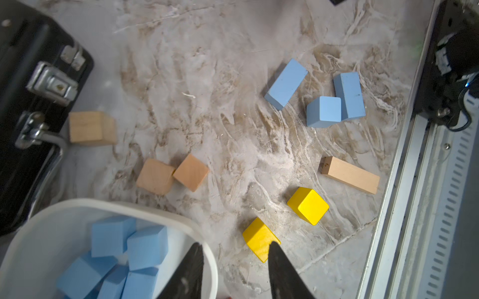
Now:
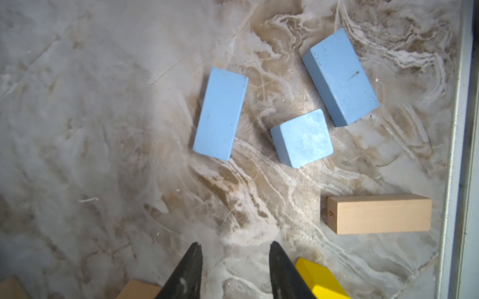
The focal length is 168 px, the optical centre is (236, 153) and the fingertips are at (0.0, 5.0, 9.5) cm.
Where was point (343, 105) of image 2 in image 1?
[348, 107]
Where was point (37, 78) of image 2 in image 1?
[192, 18]
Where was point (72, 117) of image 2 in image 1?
[201, 47]
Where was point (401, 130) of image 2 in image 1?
[371, 138]
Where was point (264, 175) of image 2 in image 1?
[295, 128]
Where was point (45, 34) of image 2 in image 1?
[207, 1]
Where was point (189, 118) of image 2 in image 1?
[266, 79]
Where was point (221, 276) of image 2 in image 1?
[250, 179]
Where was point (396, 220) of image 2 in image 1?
[359, 180]
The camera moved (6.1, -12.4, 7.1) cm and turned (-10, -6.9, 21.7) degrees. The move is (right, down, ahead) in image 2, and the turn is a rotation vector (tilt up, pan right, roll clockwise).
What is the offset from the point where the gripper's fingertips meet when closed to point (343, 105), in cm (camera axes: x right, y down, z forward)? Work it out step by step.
Same point in image 1: (348, 107)
Lens distortion: small
Without the rotation = (348, 107) rotated by (10, 6.9, -21.7) degrees = (355, 17)
Parallax in y = 17 - 105 = -88 px
Pixels from centre = 17 - 153 = -136 px
Depth = (focal length · move down - pixels from centre · move ahead) / parallax = (168 · (-12.4) - (-136) · 7.1) / (-88) = (-2083.2 - (-965.6)) / (-88) = -1117.6 / (-88) = 12.7 cm
Right of the camera ≈ 8.1 cm
Down from the camera ≈ -3.4 cm
Offset = (right, down, depth) - fingertips = (8.1, -3.4, 12.7) - (0.0, 5.0, 9.5) = (8.1, -8.4, 3.2) cm
Is that point where the fingertips would close? no
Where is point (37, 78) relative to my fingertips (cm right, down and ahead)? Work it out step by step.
Same point in image 1: (192, 18)
Lens distortion: small
Without the rotation = (192, 18) rotated by (10, 6.9, -21.7) degrees = (150, -3)
Parallax in x = 150 - 37 = 113 px
Pixels from centre = 150 - 236 = -86 px
Depth = (focal length · move right - pixels from centre · move ahead) / parallax = (168 · 6.1 - (-86) · 7.1) / 113 = (1024.8 - (-610.6)) / 113 = 1635.4 / 113 = 14.5 cm
Right of the camera ≈ -17.2 cm
Down from the camera ≈ -6.2 cm
Offset = (right, down, depth) - fingertips = (-17.2, -6.2, 14.5) - (0.0, 5.0, 9.5) = (-17.2, -11.2, 5.0) cm
Is that point where the fingertips would close? no
